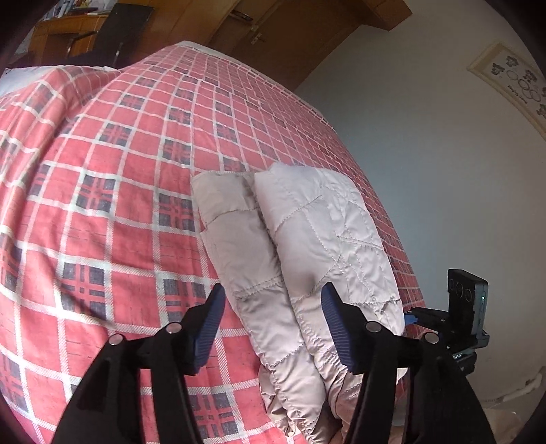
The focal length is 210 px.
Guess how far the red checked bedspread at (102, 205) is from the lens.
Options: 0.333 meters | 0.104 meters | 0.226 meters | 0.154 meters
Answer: 0.154 meters
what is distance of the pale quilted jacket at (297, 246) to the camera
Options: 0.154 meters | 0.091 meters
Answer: 0.154 meters
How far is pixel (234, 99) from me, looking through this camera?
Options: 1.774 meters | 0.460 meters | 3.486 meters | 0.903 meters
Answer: 0.460 meters
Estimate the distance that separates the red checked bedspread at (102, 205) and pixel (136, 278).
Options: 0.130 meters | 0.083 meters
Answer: 0.083 meters
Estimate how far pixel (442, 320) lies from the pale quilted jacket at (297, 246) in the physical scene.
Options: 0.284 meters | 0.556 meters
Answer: 0.284 meters
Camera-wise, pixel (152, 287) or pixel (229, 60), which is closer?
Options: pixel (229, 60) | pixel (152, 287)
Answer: pixel (152, 287)
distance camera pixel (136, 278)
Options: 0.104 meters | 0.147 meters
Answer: 0.147 meters
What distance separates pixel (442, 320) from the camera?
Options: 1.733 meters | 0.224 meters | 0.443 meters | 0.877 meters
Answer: 0.224 meters
